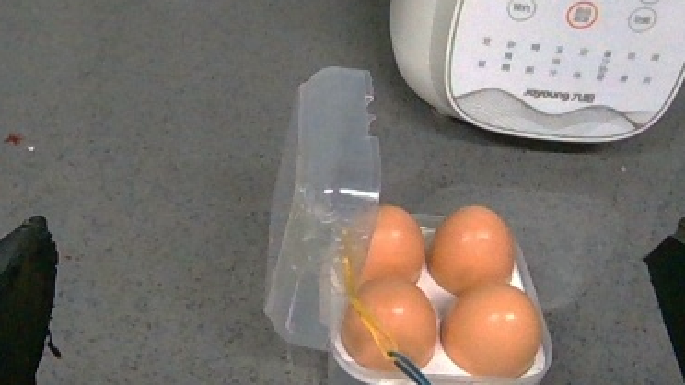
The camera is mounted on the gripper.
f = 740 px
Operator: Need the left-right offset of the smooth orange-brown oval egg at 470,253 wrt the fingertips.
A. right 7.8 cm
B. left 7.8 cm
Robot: A
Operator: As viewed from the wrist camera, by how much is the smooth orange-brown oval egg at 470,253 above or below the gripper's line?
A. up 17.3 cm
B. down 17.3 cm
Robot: B
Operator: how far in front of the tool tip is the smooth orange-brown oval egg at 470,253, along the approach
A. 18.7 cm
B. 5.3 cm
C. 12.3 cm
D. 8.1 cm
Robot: A
